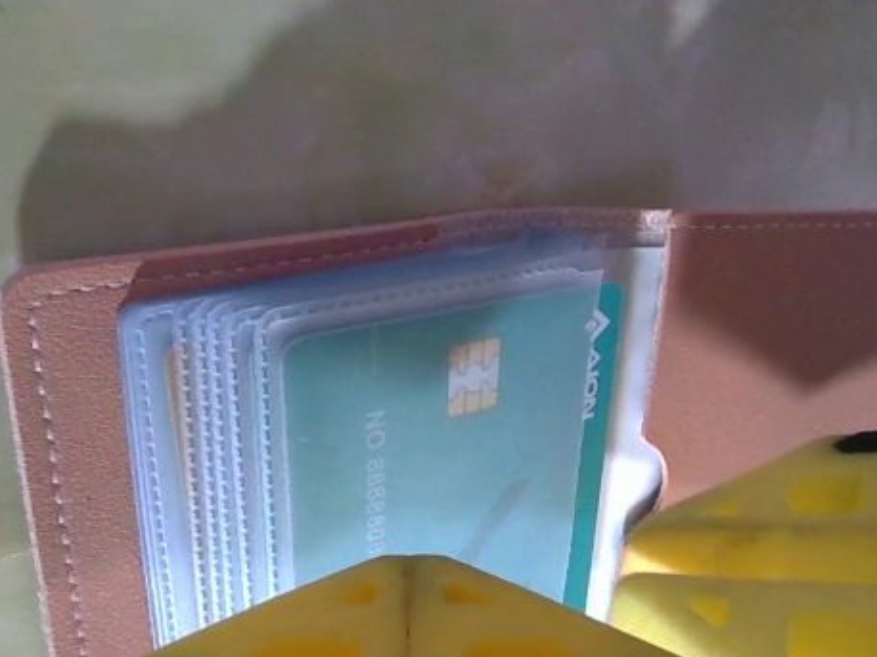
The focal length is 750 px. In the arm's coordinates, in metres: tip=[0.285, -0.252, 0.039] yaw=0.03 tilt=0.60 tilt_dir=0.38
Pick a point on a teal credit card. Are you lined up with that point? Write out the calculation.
Teal credit card: pixel (420, 431)
Where the gripper would land if lowered vertically: (367, 509)
Error right in the image ≈ 0.008 m
Error up in the image ≈ 0.010 m
Image right, in the arm's axes = (cos(yaw), sin(yaw)) = (cos(0.03), sin(0.03)) = (1.000, 0.030)
Image up, in the arm's axes = (-sin(yaw), cos(yaw)) = (-0.030, 1.000)
Move = error right × image right + error up × image up = 0.008 × (1.000, 0.030) + 0.010 × (-0.030, 1.000) = (0.008, 0.010) m
Goal = tip + move = (0.285, -0.252) + (0.008, 0.010) = (0.293, -0.242) m
Length of the move = √(0.008² + 0.010²) = 0.013 m
Lined up (within 0.02 m)? 0.013 < 0.02, so yes
